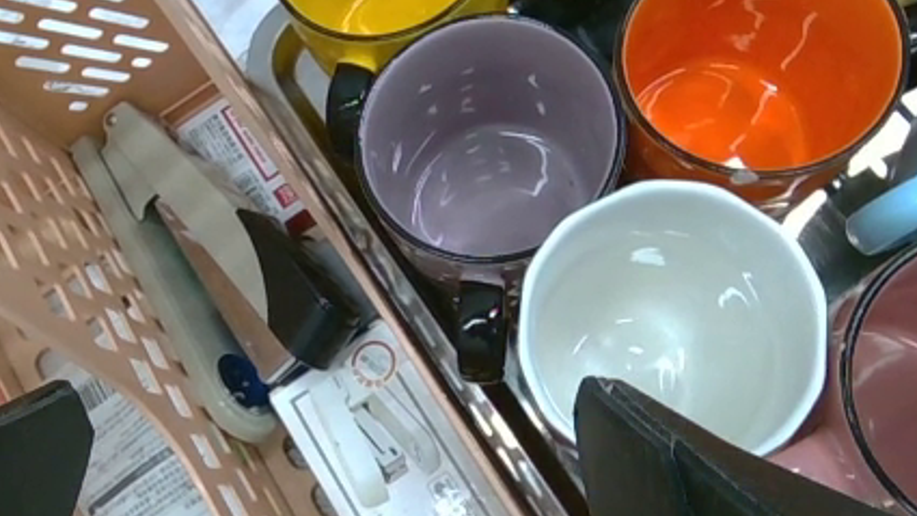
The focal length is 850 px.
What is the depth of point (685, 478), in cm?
10.0
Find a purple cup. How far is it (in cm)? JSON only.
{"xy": [488, 130], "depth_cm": 35.3}
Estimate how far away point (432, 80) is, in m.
0.309
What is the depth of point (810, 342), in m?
0.223
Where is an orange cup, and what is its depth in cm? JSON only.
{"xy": [767, 57], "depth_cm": 32.4}
